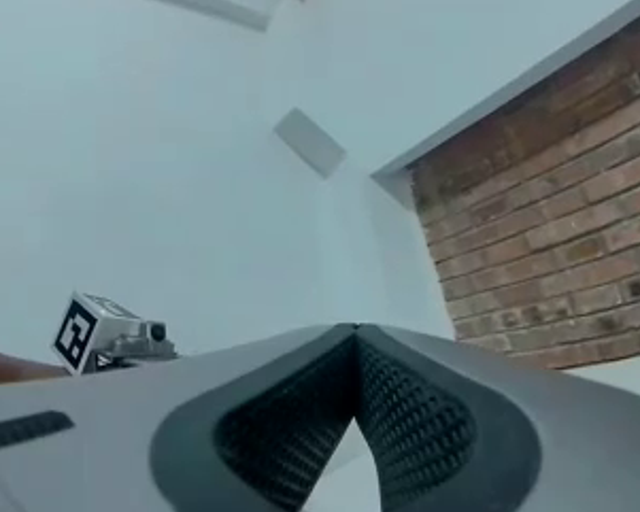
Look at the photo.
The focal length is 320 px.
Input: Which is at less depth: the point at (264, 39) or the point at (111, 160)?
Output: point at (111, 160)
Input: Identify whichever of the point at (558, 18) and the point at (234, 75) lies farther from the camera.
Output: point at (234, 75)
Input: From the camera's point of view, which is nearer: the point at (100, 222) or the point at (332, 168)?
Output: point at (100, 222)
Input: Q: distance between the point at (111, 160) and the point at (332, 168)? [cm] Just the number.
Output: 62.5
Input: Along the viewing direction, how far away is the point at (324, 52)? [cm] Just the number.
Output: 101.1
